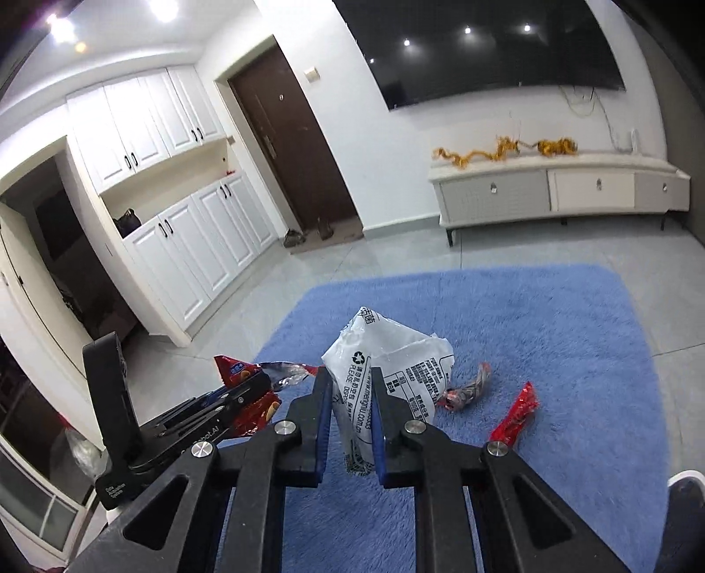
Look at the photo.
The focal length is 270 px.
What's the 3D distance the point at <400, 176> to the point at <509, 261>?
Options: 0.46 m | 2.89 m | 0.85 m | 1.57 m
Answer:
0.85 m
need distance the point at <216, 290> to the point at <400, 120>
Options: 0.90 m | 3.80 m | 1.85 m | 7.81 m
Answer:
1.85 m
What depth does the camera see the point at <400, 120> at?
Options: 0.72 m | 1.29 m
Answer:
1.29 m
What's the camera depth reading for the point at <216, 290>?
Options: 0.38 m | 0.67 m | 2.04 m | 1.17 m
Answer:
2.04 m
